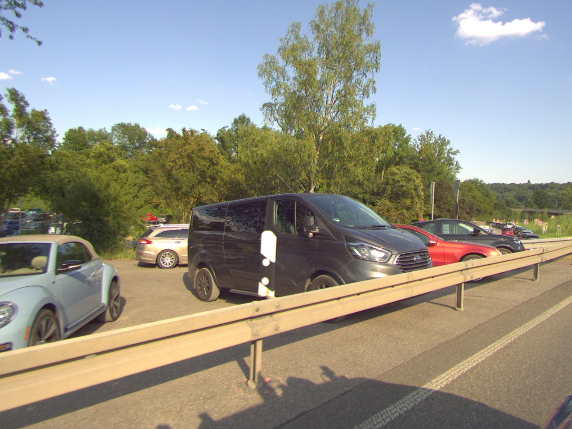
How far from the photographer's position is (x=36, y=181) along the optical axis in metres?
25.5

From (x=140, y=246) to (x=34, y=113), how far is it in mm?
18878

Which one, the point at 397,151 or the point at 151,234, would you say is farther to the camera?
the point at 397,151

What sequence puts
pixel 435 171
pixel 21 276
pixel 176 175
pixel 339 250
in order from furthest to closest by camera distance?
pixel 435 171 > pixel 176 175 > pixel 339 250 > pixel 21 276

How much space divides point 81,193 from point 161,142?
1192 cm

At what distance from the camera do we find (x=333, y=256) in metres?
5.35

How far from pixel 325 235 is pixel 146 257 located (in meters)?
8.93

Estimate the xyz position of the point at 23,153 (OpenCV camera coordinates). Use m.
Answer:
(-17.71, -3.98, 24.90)

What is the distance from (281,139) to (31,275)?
18664 mm

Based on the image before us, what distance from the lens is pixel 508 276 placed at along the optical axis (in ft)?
29.4

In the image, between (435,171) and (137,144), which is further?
(137,144)

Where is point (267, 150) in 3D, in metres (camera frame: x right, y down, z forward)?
(-1.18, -3.80, 23.04)

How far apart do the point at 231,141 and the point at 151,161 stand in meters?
36.5

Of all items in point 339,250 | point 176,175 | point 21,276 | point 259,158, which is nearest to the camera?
point 21,276

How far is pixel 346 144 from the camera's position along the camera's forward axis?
65.4 ft

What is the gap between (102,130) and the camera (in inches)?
2921

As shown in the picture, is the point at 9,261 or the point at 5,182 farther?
the point at 5,182

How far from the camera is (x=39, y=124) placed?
26.6 m

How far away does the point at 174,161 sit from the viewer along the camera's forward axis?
86.9 feet

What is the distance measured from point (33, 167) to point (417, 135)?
6144cm

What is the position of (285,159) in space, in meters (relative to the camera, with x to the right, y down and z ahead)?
(-0.03, -3.19, 22.36)

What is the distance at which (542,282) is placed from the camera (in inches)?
318

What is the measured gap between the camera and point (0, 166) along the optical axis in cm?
2351
